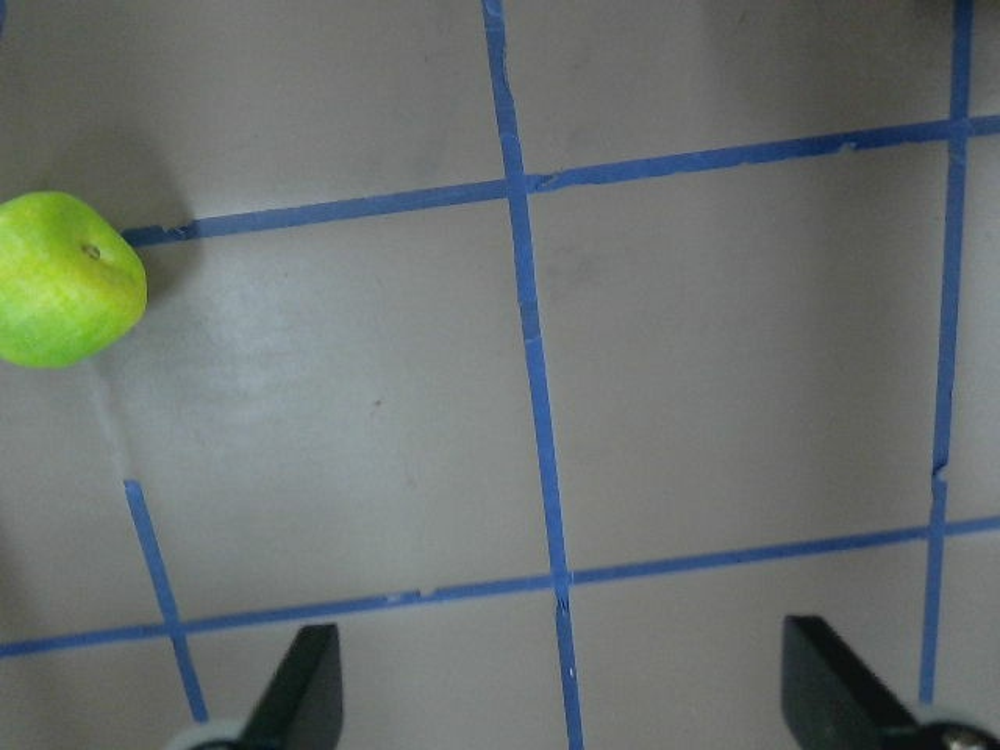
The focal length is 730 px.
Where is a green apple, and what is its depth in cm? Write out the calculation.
Pixel: (71, 274)
Opposite edges: (73, 197), (73, 363)
Span in pixels = 363 - 197 = 166 px
Physical span ≈ 8.1 cm
Distance from the camera = focal length × physical span / span in pixels = 730 × 8.1 / 166 = 35.6 cm
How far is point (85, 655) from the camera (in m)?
0.46
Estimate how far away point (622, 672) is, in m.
0.47
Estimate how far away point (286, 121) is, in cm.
37.2
